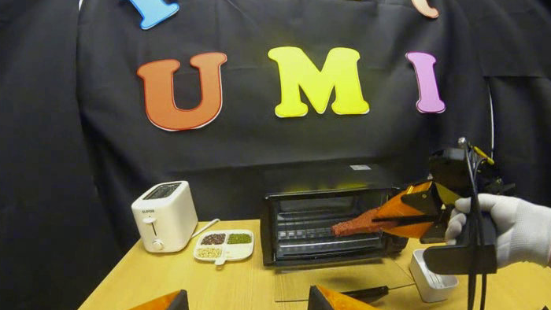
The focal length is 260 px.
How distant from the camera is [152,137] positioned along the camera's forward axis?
0.75 metres

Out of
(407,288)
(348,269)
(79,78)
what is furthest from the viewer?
(79,78)

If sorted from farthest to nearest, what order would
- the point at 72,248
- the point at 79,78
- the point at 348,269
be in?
the point at 79,78, the point at 72,248, the point at 348,269

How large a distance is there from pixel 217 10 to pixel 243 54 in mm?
232

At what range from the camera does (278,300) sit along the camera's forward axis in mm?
376

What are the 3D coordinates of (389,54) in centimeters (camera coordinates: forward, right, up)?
(81.3, 43.3, 44.0)

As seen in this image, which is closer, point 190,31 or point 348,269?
point 348,269

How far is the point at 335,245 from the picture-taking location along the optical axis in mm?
493

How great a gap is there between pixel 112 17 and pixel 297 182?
946mm

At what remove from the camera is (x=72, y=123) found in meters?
0.63

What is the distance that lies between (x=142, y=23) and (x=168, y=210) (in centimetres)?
76.8

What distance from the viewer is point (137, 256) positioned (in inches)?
20.47

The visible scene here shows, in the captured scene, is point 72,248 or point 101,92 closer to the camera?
point 72,248

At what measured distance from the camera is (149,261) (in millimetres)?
497

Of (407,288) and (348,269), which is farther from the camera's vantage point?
(348,269)

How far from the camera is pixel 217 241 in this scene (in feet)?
1.89

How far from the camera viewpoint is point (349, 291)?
380 millimetres

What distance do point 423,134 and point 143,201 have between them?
3.132 ft

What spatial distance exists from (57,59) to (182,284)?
2.893 ft

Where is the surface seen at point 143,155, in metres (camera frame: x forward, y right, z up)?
(0.743, -0.429, 0.009)

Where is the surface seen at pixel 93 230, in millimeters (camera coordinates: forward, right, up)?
(660, -625, -278)

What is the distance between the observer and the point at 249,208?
2.625ft

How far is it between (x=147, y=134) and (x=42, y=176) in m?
0.39
